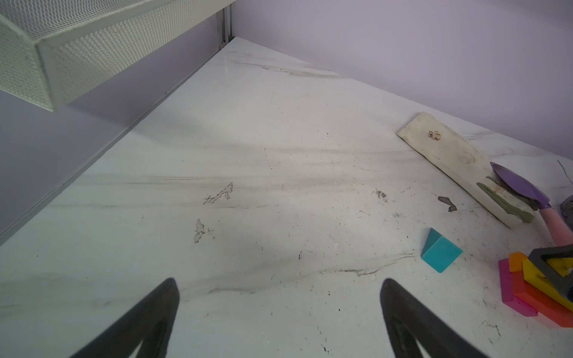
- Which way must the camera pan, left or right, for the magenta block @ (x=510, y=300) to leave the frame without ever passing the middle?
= left
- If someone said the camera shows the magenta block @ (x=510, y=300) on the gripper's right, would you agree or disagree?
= agree
